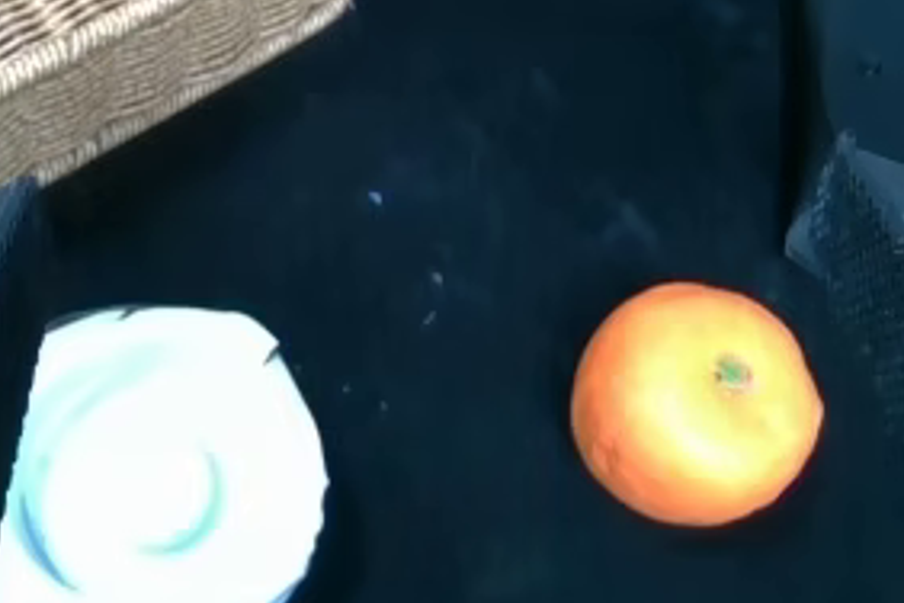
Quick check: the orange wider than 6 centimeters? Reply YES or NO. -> YES
